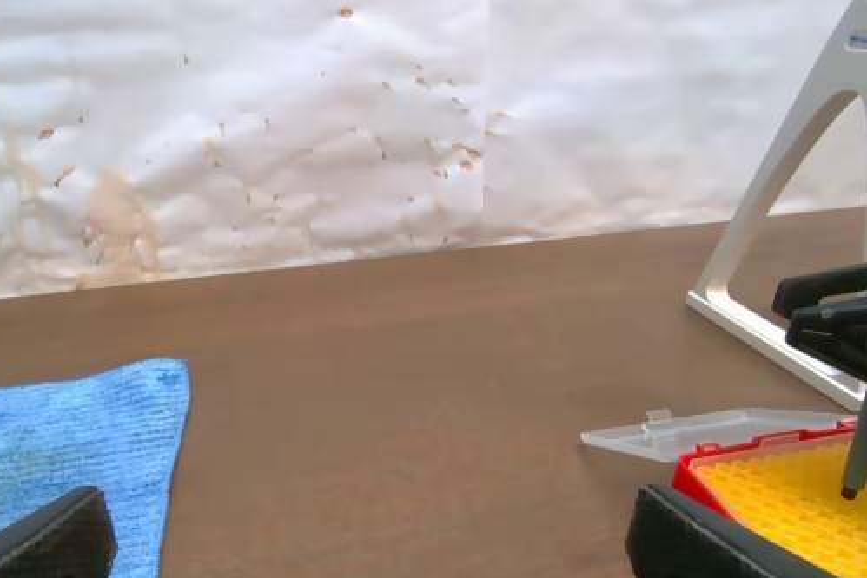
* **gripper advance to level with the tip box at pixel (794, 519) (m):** 0.11
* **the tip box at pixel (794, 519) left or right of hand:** right
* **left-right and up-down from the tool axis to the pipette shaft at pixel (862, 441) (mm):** right: 209 and down: 82
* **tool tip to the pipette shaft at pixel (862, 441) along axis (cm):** 13
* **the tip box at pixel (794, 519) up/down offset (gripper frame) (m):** down: 0.11
